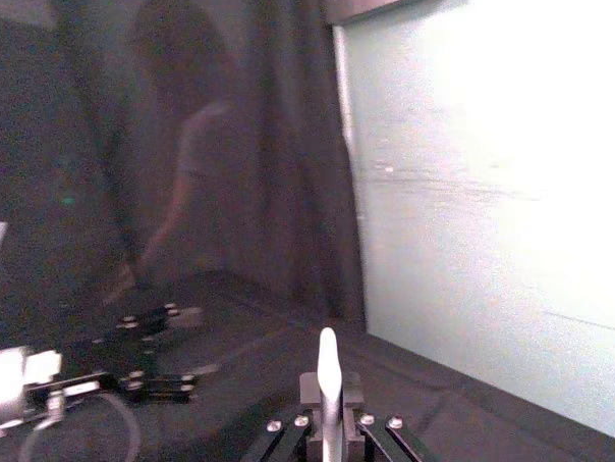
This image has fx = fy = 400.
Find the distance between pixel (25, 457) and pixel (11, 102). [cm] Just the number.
54.7

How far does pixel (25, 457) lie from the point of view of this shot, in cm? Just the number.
32.5

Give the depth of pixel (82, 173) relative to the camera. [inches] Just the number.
27.8

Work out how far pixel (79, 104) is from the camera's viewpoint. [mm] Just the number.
677

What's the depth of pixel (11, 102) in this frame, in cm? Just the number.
62.5

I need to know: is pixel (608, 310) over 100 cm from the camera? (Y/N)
N

